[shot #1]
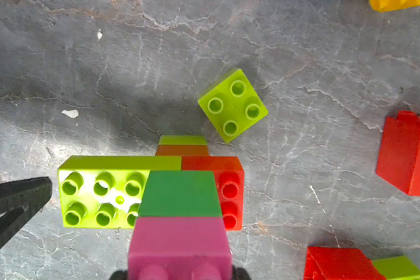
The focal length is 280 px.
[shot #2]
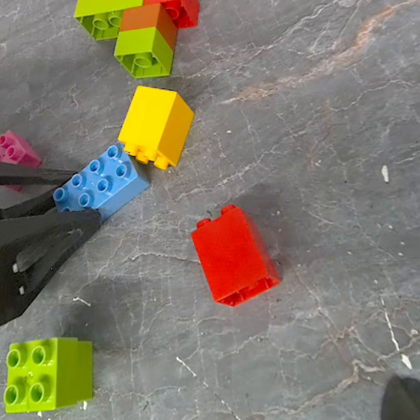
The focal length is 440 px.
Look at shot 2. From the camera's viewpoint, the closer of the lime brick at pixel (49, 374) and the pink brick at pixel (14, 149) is the lime brick.
